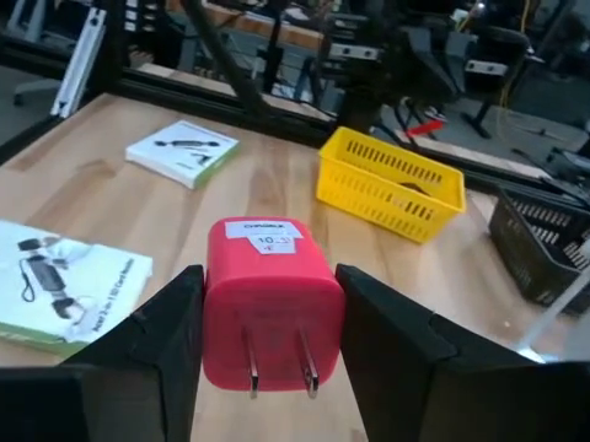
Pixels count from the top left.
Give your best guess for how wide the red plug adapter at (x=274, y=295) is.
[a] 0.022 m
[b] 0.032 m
b

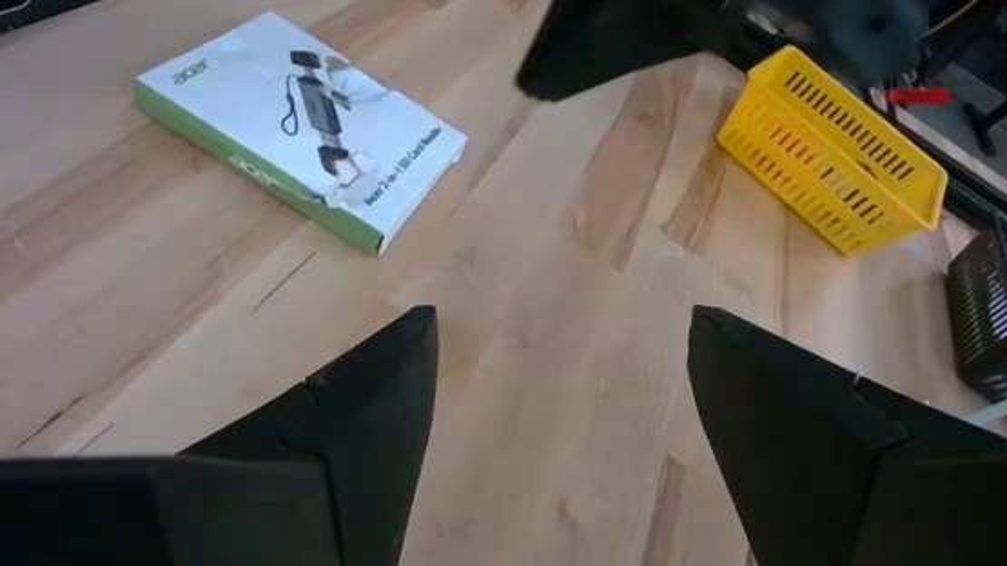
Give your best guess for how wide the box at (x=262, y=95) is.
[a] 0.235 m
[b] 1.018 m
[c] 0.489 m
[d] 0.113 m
d

